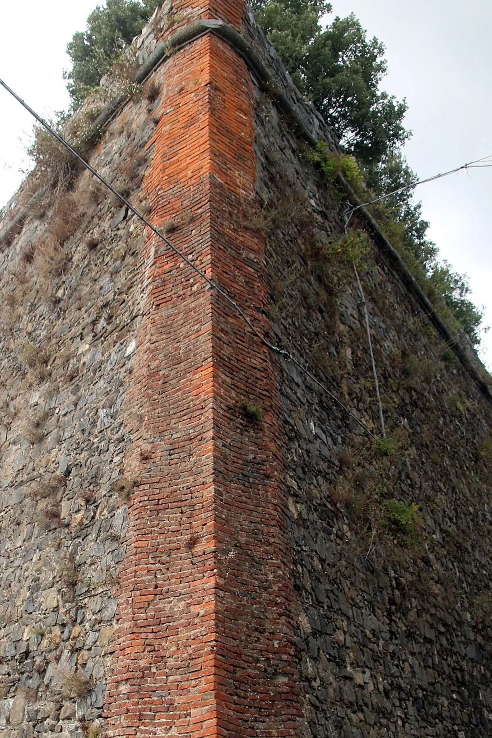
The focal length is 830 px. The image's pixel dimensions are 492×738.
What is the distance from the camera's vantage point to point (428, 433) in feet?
39.4

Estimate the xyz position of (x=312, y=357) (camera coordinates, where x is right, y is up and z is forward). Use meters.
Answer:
(0.66, 0.11, 8.60)

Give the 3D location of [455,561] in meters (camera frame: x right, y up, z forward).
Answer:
(2.75, -2.54, 11.03)

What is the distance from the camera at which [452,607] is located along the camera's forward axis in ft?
33.3

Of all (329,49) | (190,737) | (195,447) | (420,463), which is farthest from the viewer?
(329,49)

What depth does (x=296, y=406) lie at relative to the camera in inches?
307

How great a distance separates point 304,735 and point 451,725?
3685 mm

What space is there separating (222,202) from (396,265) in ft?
19.2

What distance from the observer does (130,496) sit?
6688 mm

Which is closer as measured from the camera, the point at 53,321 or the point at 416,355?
the point at 53,321

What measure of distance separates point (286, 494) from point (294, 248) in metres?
3.12

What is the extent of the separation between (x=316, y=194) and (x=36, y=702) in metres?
6.71

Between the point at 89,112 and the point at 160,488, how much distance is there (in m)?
5.84

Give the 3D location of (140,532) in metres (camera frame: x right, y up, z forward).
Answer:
(-0.82, -1.27, 6.35)

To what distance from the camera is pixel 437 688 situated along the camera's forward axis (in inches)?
344

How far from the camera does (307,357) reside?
8459 millimetres

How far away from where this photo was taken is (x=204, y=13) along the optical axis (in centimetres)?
908

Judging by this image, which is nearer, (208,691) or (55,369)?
(208,691)

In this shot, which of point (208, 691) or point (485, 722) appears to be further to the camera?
point (485, 722)

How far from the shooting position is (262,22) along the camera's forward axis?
20217 millimetres

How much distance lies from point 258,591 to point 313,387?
2754 millimetres

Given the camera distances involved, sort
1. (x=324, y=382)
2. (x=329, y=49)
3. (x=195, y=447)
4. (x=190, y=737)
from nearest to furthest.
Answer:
(x=190, y=737)
(x=195, y=447)
(x=324, y=382)
(x=329, y=49)

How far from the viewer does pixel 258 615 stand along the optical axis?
598cm
